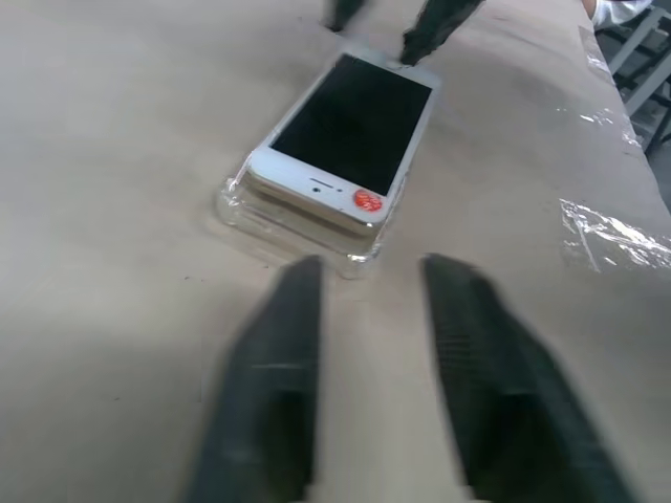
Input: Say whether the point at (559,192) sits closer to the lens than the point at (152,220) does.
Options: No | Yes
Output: No
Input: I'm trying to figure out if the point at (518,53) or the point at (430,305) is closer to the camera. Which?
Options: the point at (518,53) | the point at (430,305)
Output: the point at (430,305)
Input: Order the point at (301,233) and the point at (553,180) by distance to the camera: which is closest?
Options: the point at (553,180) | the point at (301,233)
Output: the point at (301,233)
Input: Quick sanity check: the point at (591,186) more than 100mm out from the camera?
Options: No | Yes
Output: Yes
